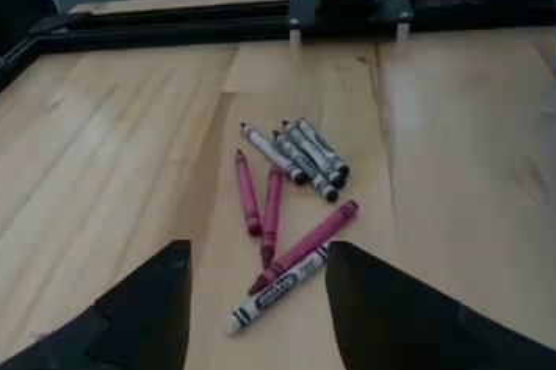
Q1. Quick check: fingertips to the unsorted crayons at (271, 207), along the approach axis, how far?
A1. about 0.198 metres

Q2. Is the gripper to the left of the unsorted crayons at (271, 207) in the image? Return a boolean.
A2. true

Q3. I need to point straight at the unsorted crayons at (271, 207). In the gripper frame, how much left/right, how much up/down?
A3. right: 0.023 metres, down: 0.071 metres

